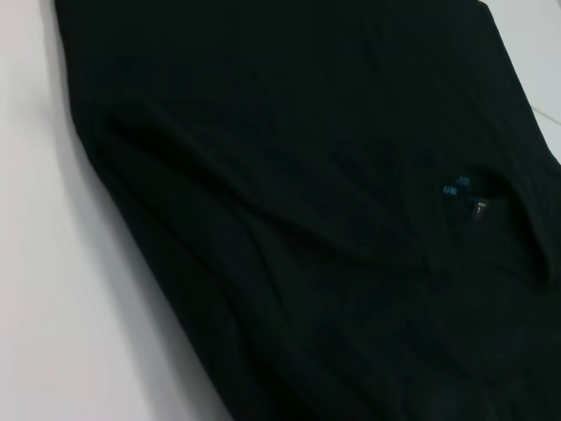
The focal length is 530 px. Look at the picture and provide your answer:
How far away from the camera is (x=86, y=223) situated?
0.617 feet

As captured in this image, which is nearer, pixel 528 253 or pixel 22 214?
pixel 22 214

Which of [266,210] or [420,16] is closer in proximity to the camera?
[266,210]

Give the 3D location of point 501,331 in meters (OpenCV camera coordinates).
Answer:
(0.143, 0.074, 0.338)

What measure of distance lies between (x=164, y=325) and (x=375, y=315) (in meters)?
0.116

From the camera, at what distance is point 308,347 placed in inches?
8.78

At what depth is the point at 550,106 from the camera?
2.106ft

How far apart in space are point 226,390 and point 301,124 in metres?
0.156

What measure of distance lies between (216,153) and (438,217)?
17.3cm

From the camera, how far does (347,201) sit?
28.9cm

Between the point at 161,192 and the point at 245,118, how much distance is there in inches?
3.07

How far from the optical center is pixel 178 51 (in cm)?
25.5

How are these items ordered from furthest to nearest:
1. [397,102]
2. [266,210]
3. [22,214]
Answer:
[397,102] > [266,210] > [22,214]

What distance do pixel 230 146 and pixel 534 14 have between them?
0.705m

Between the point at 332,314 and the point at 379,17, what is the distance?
26.8 cm

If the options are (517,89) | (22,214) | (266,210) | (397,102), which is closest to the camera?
(22,214)

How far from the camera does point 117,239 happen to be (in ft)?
0.635

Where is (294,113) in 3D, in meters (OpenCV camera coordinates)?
(0.011, -0.055, 0.296)

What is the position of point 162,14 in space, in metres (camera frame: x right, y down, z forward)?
(-0.053, -0.095, 0.258)

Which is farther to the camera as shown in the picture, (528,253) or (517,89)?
(517,89)

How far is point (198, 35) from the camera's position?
27.0 centimetres

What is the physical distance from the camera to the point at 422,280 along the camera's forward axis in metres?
0.305

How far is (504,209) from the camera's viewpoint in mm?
415
